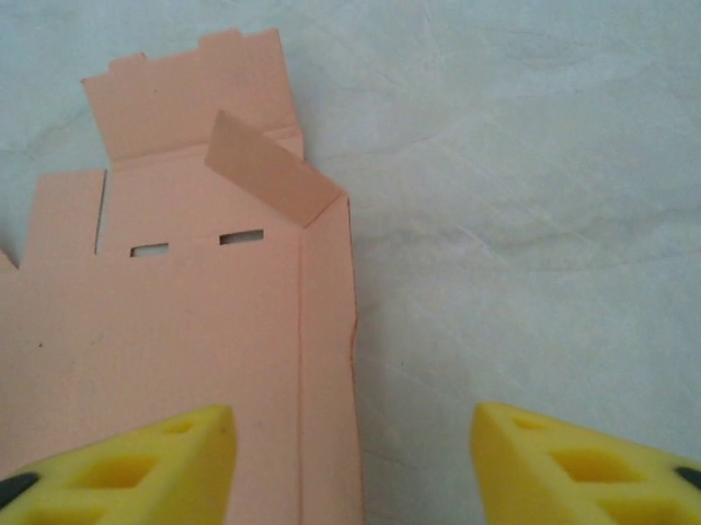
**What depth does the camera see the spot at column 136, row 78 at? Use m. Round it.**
0.19

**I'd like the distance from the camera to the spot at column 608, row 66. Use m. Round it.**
0.18

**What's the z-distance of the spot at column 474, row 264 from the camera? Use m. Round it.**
0.16

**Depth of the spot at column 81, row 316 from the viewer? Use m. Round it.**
0.19

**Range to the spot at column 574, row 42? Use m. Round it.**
0.18

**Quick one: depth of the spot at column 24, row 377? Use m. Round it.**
0.18

